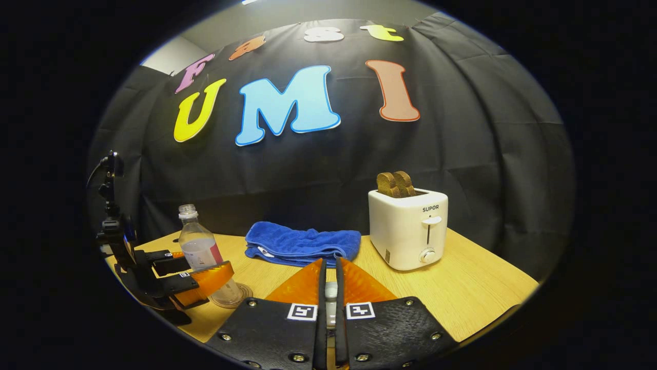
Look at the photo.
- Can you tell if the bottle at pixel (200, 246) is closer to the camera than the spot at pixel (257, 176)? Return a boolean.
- true
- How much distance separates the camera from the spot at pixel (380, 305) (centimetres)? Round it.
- 6 cm
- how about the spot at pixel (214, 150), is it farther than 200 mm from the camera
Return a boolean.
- true
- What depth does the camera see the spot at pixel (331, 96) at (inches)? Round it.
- 17 in
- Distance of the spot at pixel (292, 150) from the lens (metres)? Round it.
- 0.45 m
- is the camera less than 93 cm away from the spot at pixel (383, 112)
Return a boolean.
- true
